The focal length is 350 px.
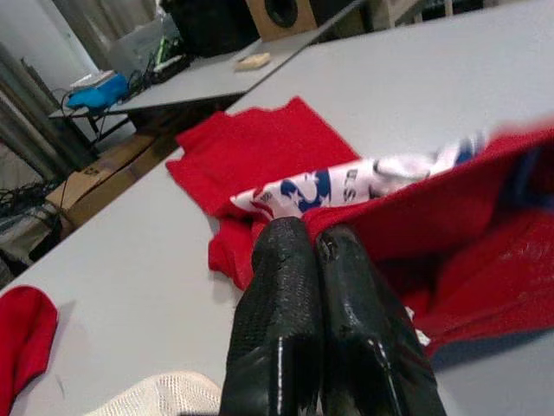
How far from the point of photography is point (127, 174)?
43.40 inches

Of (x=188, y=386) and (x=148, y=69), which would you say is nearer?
(x=188, y=386)

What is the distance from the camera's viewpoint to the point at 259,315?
61 mm

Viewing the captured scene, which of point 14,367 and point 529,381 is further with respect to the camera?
point 14,367

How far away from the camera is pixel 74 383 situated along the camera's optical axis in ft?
0.97

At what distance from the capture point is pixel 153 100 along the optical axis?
38.43 inches

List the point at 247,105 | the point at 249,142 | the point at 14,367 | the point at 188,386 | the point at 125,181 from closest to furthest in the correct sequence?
the point at 188,386 → the point at 14,367 → the point at 249,142 → the point at 247,105 → the point at 125,181

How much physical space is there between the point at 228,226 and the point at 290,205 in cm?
9.2

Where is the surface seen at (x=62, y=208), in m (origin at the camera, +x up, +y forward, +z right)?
(0.005, 1.044, -0.645)

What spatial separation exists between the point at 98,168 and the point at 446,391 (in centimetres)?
127.5

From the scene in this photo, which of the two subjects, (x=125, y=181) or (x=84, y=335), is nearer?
(x=84, y=335)

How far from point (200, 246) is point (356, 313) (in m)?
0.33

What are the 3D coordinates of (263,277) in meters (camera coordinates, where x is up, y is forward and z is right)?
(-0.013, 0.069, -0.003)

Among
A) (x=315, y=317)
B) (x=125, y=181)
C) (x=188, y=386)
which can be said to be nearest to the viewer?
(x=315, y=317)

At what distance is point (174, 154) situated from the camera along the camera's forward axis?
1.983 ft

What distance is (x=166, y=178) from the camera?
54.4 cm

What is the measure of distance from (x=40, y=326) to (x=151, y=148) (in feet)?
2.84

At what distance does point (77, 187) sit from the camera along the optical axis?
3.653ft

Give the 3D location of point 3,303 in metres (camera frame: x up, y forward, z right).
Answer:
(-0.092, 0.342, -0.270)

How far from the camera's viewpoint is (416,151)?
0.35m

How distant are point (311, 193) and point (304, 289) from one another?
190 mm

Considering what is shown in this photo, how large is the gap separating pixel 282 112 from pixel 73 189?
35.22 inches

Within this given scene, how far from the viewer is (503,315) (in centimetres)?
18.6
